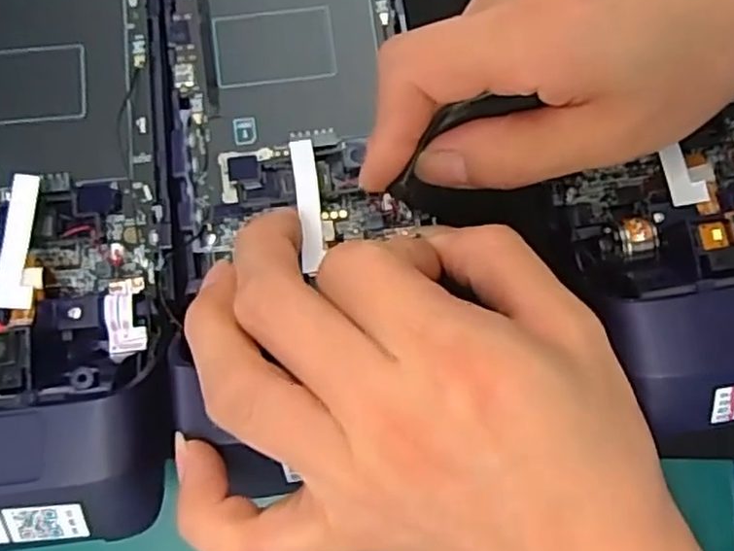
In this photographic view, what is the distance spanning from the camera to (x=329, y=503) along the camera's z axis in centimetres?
16.1

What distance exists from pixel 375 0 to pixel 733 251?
0.143m

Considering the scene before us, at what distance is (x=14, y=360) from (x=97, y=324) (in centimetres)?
2.6

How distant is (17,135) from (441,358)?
167mm

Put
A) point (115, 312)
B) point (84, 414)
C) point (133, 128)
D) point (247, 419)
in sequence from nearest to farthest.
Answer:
point (247, 419)
point (84, 414)
point (115, 312)
point (133, 128)

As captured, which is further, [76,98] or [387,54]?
[76,98]

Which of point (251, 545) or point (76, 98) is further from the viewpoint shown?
point (76, 98)

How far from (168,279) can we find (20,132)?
7.0 centimetres

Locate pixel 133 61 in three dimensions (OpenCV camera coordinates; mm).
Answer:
(-78, -72, 236)

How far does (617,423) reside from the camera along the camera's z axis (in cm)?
16.8

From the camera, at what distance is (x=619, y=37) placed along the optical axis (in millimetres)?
167

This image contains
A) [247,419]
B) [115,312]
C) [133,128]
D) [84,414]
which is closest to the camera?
[247,419]

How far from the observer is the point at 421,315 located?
0.503ft

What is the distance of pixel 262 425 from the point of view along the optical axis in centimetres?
15.1

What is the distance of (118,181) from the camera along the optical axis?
0.749 ft

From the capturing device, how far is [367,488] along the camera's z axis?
0.514ft

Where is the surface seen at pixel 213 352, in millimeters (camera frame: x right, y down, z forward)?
(-34, 17, 157)

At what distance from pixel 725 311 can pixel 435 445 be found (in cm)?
9.0

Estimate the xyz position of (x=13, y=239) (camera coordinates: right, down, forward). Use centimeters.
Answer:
(-10.4, -1.1, 20.9)

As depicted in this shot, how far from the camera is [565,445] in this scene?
0.508 ft

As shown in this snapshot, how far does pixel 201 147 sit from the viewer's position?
0.753ft

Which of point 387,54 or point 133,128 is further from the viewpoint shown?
point 133,128
